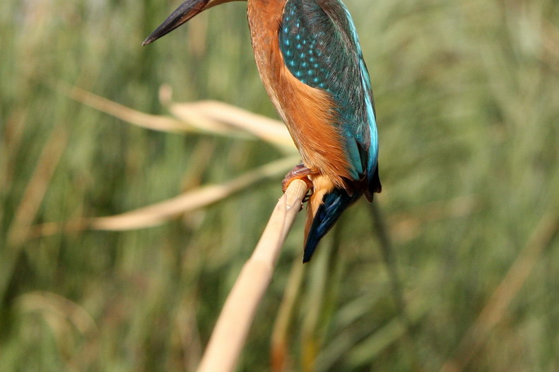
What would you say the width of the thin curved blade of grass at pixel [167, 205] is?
~0.9 centimeters.

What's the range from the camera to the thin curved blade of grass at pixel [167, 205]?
~50.1 centimeters.

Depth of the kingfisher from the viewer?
~42.7 centimeters.

